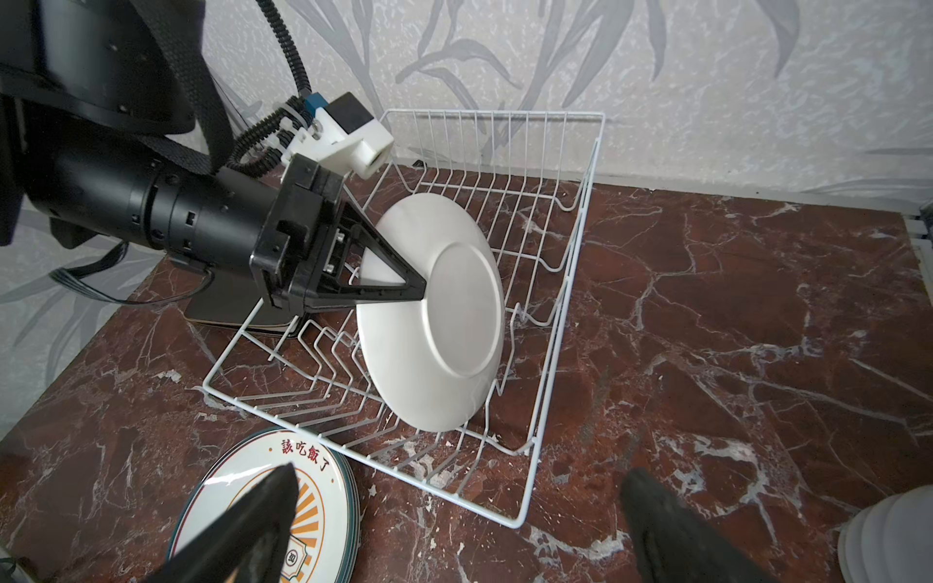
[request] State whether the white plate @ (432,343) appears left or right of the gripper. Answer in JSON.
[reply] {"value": "left"}
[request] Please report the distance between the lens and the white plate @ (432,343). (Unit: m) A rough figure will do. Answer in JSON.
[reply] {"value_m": 0.25}
